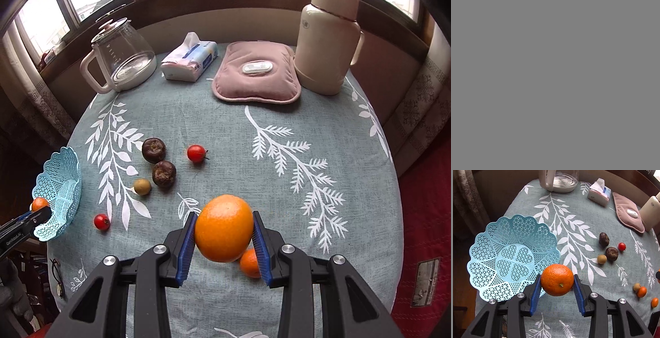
**Question:** Can you measure the surface at (x=594, y=209) to the light blue lattice basket @ (x=494, y=250)? Roughly is fine. Don't use digits.
**Answer:** thirty-six centimetres

**Question:** farther from camera: the surface at (x=639, y=245) or the surface at (x=565, y=180)?
**Answer:** the surface at (x=565, y=180)

**Question:** So how far is the surface at (x=639, y=245) from the surface at (x=532, y=189)? Roughly is fine. Don't use digits.
**Answer:** fifty-one centimetres

**Question:** Does the light blue lattice basket @ (x=494, y=250) appear closer to the camera than the surface at (x=630, y=214) in this picture? Answer yes or no.
**Answer:** yes

**Question:** Of the surface at (x=532, y=189) and the surface at (x=530, y=210), is the latter farther from the camera? Answer yes or no.
**Answer:** no

**Question:** how far away is the surface at (x=573, y=223) from the camera in this shot
Roughly is fine. Don't use digits.
**Answer:** twenty-nine centimetres

**Question:** How much distance separates the camera from the surface at (x=594, y=209)? Roughly is fine. Don't use digits.
**Answer:** thirty-two centimetres

**Question:** What is the Euclidean distance between the surface at (x=565, y=180) and the surface at (x=530, y=210)? Roughly is fine. Don't use digits.
**Answer:** twenty-four centimetres

